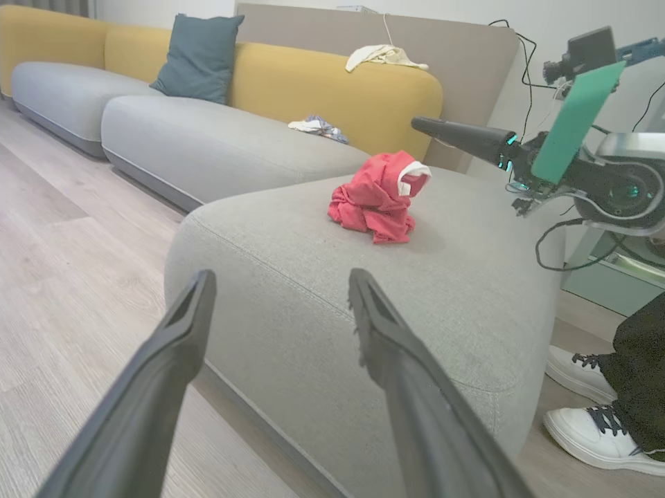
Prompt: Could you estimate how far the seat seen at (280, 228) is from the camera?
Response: about 20.1 in

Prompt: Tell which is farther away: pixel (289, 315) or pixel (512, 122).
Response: pixel (512, 122)

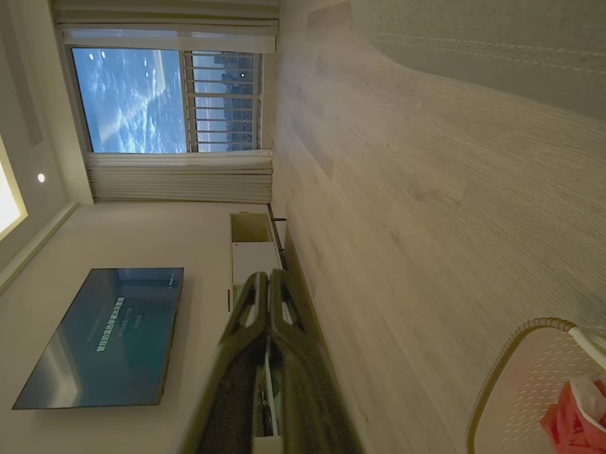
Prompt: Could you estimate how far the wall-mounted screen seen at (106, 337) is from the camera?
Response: about 75.4 in

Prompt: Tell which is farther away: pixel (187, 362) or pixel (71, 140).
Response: pixel (71, 140)

